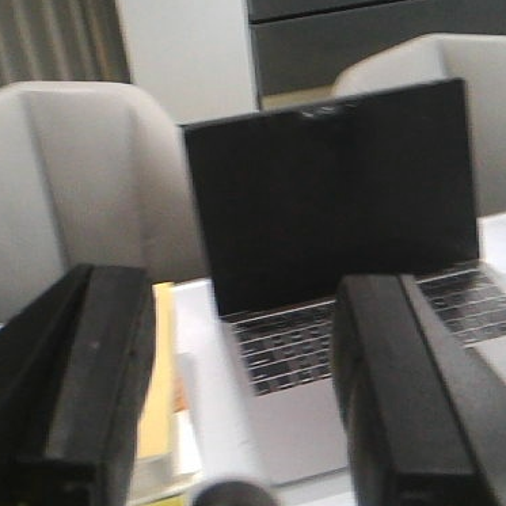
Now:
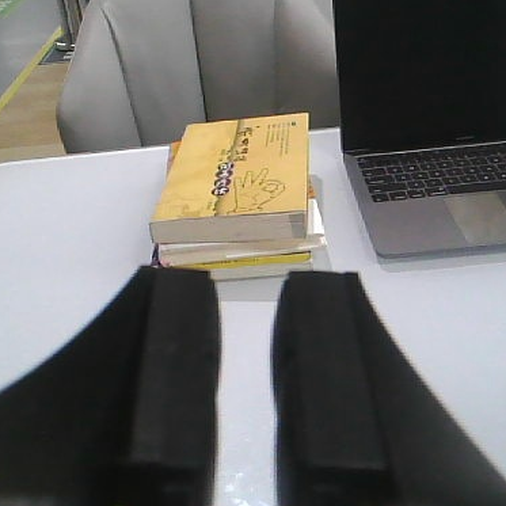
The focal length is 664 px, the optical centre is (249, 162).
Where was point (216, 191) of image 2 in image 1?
hidden
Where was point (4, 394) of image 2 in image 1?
on the gripper
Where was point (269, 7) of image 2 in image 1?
[124, 131]
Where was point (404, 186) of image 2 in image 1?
[289, 366]
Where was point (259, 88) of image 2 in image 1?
[122, 221]
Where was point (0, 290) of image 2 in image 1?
out of view
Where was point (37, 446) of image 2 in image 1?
on the gripper
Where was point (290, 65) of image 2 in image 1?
[154, 194]
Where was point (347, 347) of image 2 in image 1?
on the gripper
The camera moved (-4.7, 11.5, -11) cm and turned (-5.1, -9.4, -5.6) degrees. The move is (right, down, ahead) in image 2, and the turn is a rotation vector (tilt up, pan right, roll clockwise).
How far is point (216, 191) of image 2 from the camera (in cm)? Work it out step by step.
Match in image 1: hidden, so can't triangulate
Depth by eye ≈ 64.2 cm
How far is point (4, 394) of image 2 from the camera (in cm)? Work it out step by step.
Match in image 1: it moves with the camera, so can't triangulate
Depth by eye ≈ 7.7 cm
